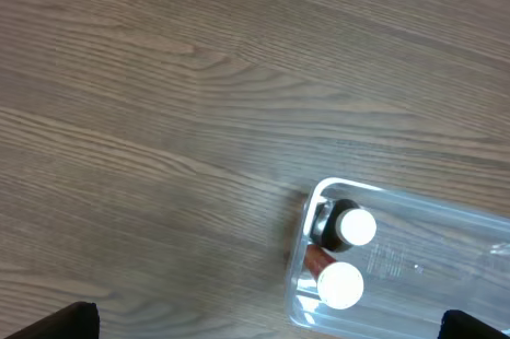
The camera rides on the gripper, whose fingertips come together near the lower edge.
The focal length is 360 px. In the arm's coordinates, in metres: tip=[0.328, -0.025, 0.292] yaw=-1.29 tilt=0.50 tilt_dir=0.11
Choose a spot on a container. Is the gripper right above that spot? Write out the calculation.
Container: pixel (452, 257)
Going straight down, the gripper lands at: (241, 238)
Offset right in the picture ≈ 0.246 m
Offset up in the picture ≈ -0.020 m
Picture right, in the arm's axes = (cos(yaw), sin(yaw)) = (cos(-1.29), sin(-1.29)) = (0.277, -0.961)
Picture up, in the arm's axes = (-sin(yaw), cos(yaw)) = (0.961, 0.277)
Move = offset right * picture right + offset up * picture up = 0.246 * (0.277, -0.961) + (-0.020) * (0.961, 0.277) = (0.049, -0.242) m
Target = tip + move = (0.328, -0.025) + (0.049, -0.242) = (0.377, -0.267) m
Distance to move = sqrt(0.049^2 + (-0.242)^2) = 0.247 m
Lined up (within 0.02 m)? 0.247 >= 0.02, so no
